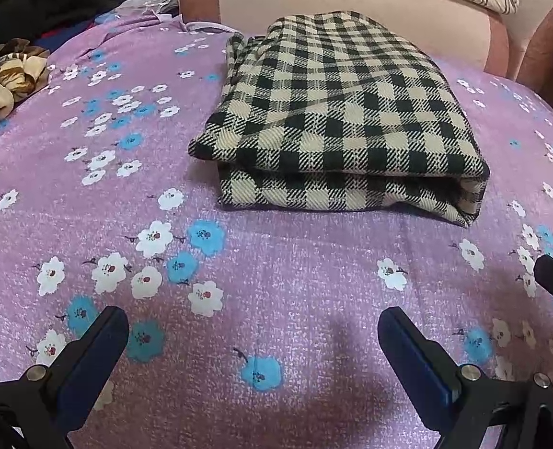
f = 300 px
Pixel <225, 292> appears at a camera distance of 15.1 cm.
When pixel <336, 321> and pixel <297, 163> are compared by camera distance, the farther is pixel <297, 163>.
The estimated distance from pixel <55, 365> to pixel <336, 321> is 12.6 cm.
